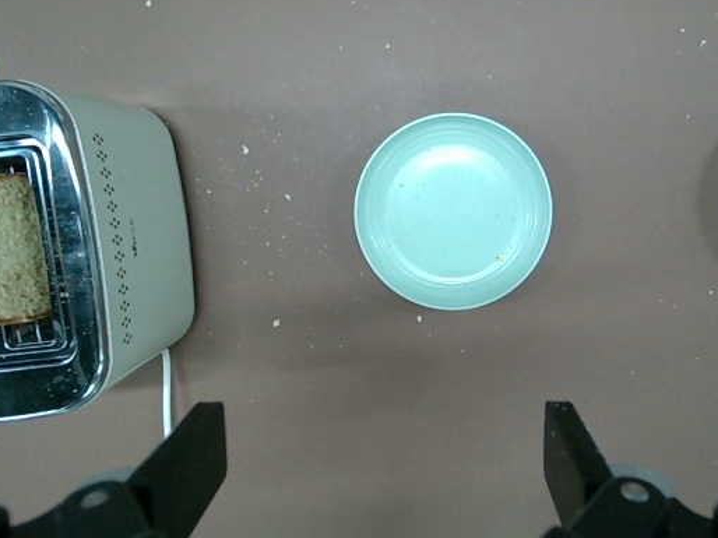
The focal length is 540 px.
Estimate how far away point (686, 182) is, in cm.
56.3
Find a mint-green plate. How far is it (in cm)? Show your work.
Pixel: (454, 213)
Edge pixels: (354, 212), (552, 212)
Apparent size = 552 - 354 = 198 px
True size ≈ 19.9 cm
Depth = focal length · true size / apparent size = 540 · 19.9 / 198 = 54.3 cm
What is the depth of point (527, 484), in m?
0.586
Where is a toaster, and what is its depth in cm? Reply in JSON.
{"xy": [122, 246], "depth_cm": 42.3}
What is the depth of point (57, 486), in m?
0.583
